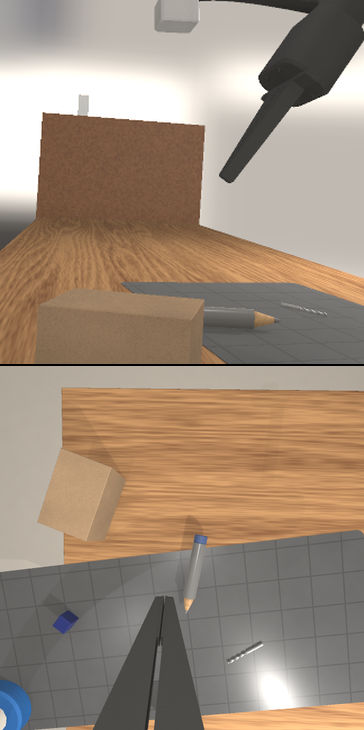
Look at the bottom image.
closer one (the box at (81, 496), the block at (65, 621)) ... the box
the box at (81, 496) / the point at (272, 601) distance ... 29.3 centimeters
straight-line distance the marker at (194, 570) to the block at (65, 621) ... 19.7 centimeters
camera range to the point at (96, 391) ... 25.5 centimeters
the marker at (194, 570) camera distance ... 25.0 centimeters
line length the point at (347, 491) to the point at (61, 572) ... 43.1 centimeters
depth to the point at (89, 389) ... 25.6 centimeters
